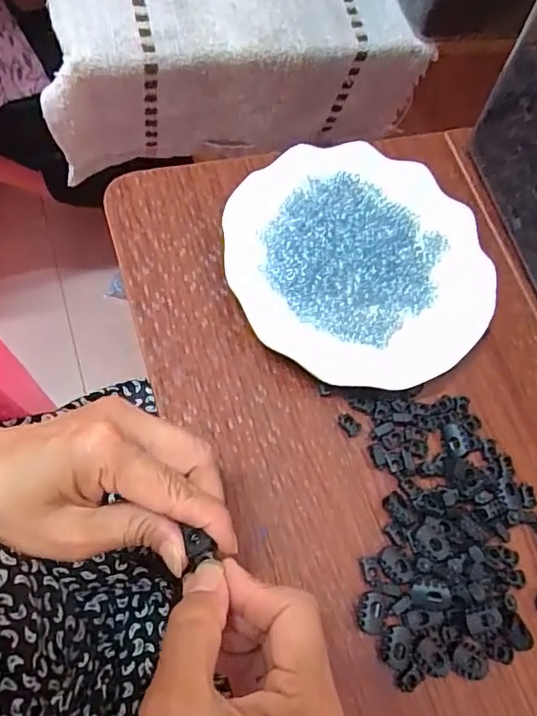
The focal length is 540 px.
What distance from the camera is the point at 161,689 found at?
18.8 cm

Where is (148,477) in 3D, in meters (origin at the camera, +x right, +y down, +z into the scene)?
(-0.052, 0.052, 0.231)

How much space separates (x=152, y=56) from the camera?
17.99 inches

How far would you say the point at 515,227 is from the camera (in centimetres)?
42.1

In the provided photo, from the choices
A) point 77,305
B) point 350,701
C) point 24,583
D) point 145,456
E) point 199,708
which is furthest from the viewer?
point 77,305

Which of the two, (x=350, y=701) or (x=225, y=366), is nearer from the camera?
(x=350, y=701)

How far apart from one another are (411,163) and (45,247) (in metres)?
0.871

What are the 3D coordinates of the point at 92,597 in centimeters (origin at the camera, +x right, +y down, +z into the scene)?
(-13.6, 18.5, 41.2)

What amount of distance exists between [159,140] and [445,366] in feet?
1.244

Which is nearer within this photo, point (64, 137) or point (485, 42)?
point (64, 137)

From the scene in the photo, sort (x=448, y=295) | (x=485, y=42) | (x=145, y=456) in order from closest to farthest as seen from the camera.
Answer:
(x=145, y=456), (x=448, y=295), (x=485, y=42)

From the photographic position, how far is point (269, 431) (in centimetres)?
34.0

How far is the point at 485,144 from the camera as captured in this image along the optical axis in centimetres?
42.6

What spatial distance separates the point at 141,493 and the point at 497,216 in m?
0.353

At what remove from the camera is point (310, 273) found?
0.360 m

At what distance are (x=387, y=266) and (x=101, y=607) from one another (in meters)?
0.337

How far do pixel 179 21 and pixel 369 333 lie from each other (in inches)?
13.13

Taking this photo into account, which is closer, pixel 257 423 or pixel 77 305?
pixel 257 423

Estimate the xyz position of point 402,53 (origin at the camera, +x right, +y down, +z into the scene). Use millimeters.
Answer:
(130, -296, 524)

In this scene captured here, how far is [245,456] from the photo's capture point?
1.095ft

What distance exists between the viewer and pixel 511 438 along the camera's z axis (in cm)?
36.3

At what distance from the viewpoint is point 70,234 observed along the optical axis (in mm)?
1050

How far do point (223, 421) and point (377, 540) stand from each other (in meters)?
0.120
